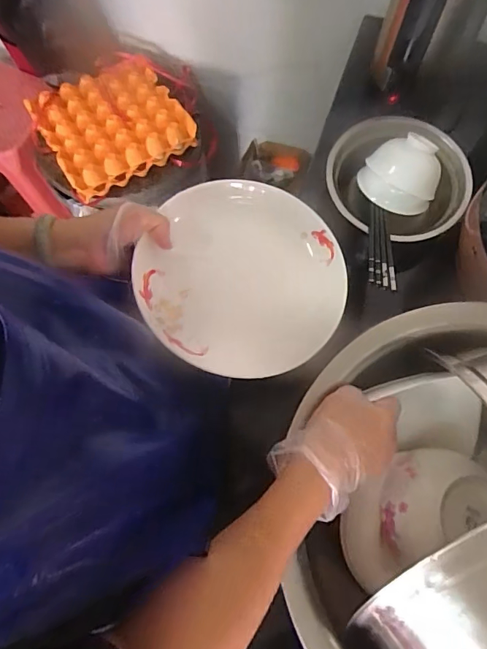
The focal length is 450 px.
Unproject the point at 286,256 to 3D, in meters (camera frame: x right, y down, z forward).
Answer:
(0.051, -0.081, 0.528)

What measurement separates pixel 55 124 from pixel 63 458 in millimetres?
1010

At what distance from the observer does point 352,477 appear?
414 mm

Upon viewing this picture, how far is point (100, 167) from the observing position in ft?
3.29

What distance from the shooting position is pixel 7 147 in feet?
4.14

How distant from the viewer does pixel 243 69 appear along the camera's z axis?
42.96 inches

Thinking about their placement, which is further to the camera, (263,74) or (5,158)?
(5,158)

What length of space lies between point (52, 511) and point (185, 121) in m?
0.98

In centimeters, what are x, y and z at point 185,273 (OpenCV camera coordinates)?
(-6.5, -5.8, 51.3)

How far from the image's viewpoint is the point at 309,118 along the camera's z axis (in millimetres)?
1158

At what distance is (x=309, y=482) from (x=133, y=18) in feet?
3.77

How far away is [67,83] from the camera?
1103 mm

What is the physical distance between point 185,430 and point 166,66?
110.2cm

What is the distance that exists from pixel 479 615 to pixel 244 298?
35.2 cm

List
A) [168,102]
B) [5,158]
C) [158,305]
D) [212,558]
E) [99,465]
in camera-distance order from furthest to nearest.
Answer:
[5,158] > [168,102] > [158,305] > [212,558] > [99,465]

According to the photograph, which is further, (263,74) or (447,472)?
(263,74)

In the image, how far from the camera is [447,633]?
36.7 cm

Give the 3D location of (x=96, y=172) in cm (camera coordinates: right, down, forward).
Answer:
(-32.5, -33.8, 100.4)

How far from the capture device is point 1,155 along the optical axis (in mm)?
1247

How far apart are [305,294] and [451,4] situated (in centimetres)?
45.6

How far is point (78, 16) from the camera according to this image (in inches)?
39.82

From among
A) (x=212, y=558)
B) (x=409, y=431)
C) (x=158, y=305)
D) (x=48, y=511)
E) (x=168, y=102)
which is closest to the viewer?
(x=48, y=511)

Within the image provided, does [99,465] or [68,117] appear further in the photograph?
[68,117]
